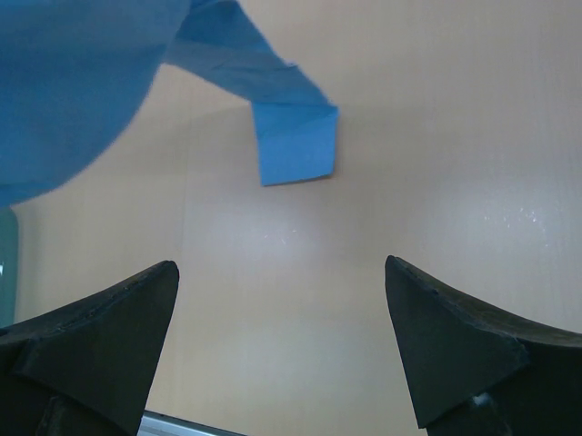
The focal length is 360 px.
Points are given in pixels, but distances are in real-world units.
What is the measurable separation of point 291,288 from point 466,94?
0.267 metres

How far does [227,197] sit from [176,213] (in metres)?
0.081

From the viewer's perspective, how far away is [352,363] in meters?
0.361

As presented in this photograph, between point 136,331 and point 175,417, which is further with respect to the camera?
point 175,417

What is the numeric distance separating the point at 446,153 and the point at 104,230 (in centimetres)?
47.2

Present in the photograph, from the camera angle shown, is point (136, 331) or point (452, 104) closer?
point (136, 331)

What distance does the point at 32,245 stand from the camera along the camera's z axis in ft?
1.947

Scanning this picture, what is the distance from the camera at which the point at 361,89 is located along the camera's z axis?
1.267 ft

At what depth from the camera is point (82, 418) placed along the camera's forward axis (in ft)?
0.271

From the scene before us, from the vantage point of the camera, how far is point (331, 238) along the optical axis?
385 mm

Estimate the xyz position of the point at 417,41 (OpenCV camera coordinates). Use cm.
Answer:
(13.0, -18.7, 37.2)

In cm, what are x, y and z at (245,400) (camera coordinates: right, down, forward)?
(-5.3, 20.2, 40.3)

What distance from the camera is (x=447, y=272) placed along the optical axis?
0.337 meters

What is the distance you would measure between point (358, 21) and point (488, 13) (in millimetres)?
130

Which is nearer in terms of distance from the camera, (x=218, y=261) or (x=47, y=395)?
(x=47, y=395)

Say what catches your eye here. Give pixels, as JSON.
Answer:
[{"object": "shirt", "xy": [81, 81]}]

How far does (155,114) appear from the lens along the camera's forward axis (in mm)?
515

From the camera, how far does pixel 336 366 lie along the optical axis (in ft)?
1.206
